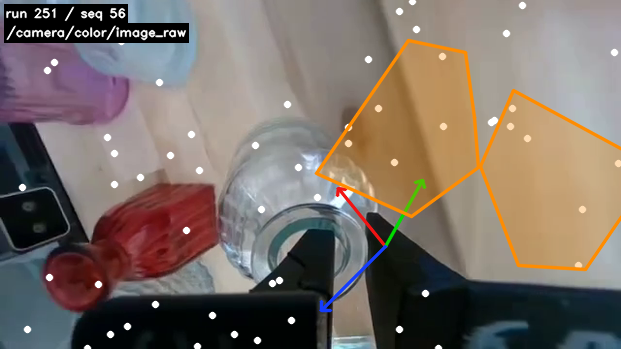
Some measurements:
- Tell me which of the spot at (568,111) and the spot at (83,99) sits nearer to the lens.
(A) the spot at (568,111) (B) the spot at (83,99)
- A
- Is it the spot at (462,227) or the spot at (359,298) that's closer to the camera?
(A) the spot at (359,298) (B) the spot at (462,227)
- B
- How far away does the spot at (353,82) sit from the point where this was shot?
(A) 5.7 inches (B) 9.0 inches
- B
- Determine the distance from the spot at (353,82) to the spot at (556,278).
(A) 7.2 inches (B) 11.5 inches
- A
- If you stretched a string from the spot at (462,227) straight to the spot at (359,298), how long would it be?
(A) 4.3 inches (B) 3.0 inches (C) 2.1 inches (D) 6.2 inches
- A
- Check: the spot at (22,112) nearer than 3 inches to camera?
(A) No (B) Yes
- A
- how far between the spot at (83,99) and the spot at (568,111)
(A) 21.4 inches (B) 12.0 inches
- B
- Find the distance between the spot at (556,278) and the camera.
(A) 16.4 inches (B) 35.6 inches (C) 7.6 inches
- C
